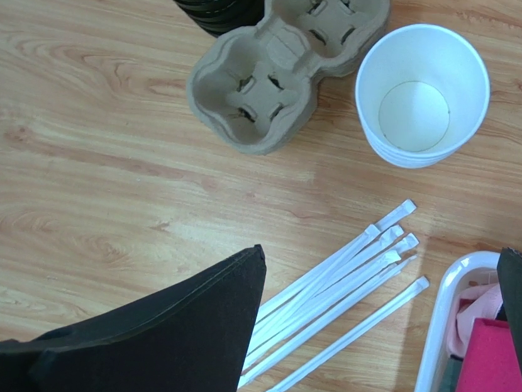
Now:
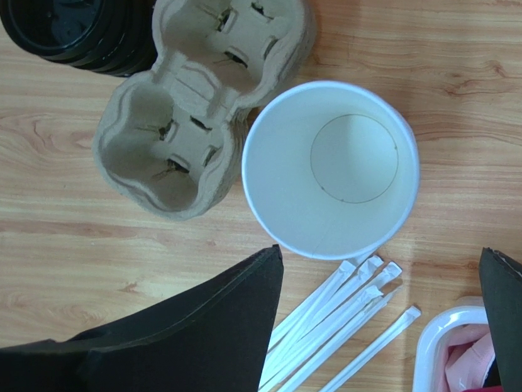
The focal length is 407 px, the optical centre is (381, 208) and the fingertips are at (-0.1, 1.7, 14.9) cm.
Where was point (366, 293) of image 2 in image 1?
[385, 258]
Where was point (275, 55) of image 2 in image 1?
[356, 35]
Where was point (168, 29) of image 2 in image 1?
out of view
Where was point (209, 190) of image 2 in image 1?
[280, 130]
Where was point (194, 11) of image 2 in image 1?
out of view
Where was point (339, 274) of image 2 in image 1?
[364, 236]
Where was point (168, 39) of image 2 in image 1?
[275, 6]
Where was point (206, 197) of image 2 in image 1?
[276, 135]
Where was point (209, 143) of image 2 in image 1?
[278, 100]
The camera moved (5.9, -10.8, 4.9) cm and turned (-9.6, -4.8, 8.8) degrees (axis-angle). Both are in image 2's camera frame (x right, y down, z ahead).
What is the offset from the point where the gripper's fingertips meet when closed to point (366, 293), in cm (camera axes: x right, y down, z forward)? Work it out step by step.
Same point in image 1: (385, 258)
Lens distortion: small
Without the rotation = (385, 258) rotated by (9.6, 4.8, -8.8) degrees = (421, 186)
Shift in y = 186 − 293 = -107 px
Pixels from centre = 186 − 208 = -22 px
Depth = (focal length × move down − pixels from centre × move ahead) ÷ shift = (407 × (-10.8) − (-22) × 4.9) ÷ (-107) = (-4395.6 − (-107.8)) ÷ (-107) = -4287.8 ÷ (-107) = 40.1 cm
Right of the camera = (x − centre x) × depth ÷ focal length = (366 − 381) × 40.1 ÷ 407 = -1.5 cm
Down from the camera = (y − centre y) × depth ÷ focal length = (293 − 208) × 40.1 ÷ 407 = 8.4 cm
From the fingertips = (right, down, depth) − fingertips = (-1.5, 8.4, 40.1) − (-0.1, 1.7, 14.9) = (-1.4, 6.7, 25.2) cm
Would the fingertips close on that exact spot? no
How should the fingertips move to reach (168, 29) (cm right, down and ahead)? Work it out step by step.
Same point in image 1: out of view, so can't triangulate
Estimated depth ≈ 30.1 cm
Right of the camera ≈ -16.0 cm
Down from the camera ≈ -13.4 cm
From the fingertips = (right, down, depth) − fingertips = (-16.0, -13.4, 30.1) − (-0.1, 1.7, 14.9) = (-15.9, -15.1, 15.2) cm
Would the fingertips close on that exact spot? no
